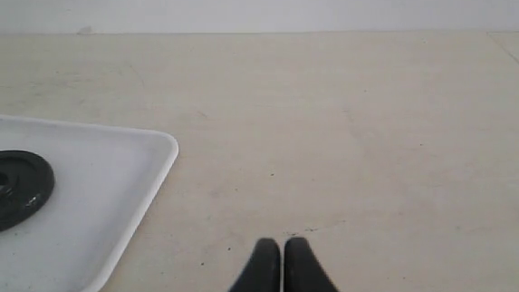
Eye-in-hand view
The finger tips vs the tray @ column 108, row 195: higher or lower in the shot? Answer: lower
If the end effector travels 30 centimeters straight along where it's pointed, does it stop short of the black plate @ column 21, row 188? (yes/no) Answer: no
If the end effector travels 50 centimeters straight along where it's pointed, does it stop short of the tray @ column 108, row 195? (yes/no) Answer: no
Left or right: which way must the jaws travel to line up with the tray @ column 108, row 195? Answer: left
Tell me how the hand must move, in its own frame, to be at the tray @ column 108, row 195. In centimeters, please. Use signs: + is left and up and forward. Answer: +14.6, -9.3, +23.4
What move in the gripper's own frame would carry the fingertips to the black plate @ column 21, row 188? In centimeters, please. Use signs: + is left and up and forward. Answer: +20.7, -8.0, +22.2
